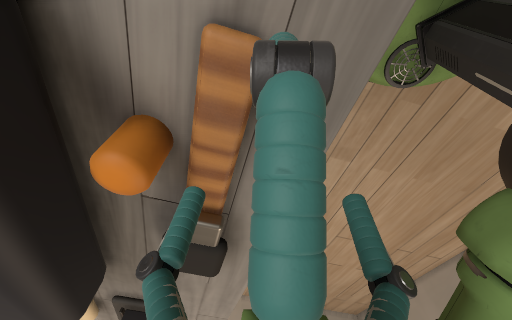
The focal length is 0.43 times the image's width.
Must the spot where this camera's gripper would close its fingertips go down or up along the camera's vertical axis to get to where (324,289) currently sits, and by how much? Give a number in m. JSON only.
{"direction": "down", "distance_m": 0.021}

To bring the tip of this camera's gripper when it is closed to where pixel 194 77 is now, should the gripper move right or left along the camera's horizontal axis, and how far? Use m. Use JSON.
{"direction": "left", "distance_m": 0.065}

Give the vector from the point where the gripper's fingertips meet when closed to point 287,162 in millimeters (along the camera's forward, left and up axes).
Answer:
(-92, 6, 0)

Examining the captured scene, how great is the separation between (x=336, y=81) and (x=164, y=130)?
0.168 meters

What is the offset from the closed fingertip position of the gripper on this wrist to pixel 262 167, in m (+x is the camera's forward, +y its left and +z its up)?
(-0.090, 0.010, -0.001)

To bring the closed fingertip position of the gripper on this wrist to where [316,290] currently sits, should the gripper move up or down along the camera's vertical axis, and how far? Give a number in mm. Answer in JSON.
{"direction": "down", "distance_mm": 20}

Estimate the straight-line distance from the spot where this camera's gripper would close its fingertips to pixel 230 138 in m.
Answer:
0.098

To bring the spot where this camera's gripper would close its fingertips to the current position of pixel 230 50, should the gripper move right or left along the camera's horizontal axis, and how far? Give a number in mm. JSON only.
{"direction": "left", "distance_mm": 30}

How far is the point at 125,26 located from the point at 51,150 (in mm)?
135

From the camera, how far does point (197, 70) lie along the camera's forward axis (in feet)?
0.653

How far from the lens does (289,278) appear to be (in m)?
0.036

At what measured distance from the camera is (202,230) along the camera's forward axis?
28.3cm

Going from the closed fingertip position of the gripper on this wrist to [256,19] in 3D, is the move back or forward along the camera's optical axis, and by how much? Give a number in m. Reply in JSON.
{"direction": "forward", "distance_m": 0.041}

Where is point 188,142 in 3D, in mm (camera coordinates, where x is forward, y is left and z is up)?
(249, 72, 19)

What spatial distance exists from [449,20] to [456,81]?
19.45 inches

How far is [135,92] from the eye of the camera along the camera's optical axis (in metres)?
0.216

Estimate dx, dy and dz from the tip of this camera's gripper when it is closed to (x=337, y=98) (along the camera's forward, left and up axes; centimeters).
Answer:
(7.6, -6.2, 5.5)

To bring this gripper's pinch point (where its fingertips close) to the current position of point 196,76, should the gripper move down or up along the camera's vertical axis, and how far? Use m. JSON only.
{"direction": "up", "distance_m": 0.073}

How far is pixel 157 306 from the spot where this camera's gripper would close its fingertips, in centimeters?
8.5

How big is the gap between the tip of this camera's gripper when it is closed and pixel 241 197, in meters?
0.179
